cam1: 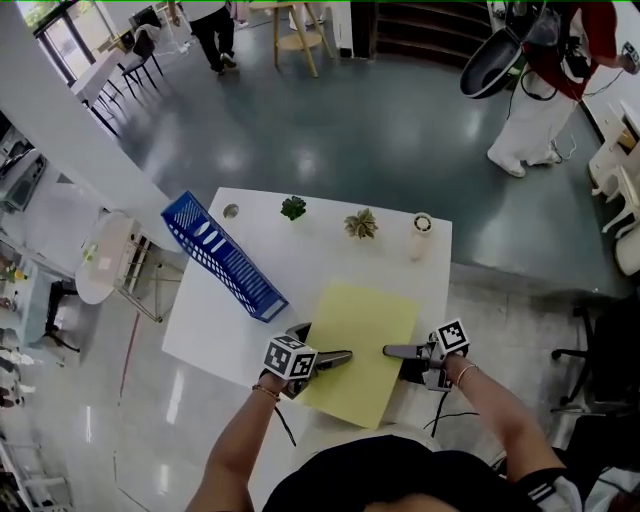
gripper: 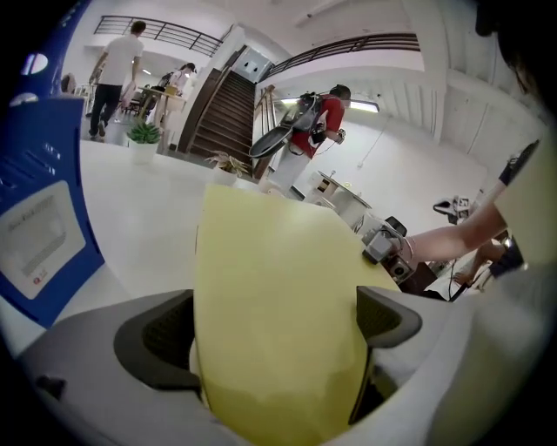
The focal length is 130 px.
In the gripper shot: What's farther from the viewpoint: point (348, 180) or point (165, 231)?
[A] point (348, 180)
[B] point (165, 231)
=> A
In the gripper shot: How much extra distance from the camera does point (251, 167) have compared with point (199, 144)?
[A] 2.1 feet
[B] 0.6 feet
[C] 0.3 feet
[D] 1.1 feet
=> A
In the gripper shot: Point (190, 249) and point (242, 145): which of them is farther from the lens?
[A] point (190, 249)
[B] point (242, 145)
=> B
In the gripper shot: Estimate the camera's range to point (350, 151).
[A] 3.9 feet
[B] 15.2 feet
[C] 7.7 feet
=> C
